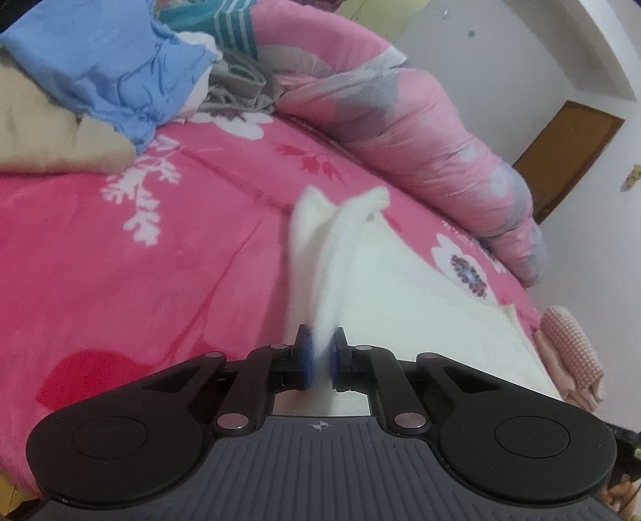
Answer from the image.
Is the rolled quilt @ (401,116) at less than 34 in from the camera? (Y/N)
Y
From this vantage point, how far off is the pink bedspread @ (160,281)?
about 161 mm
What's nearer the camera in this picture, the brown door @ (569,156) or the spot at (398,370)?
the spot at (398,370)
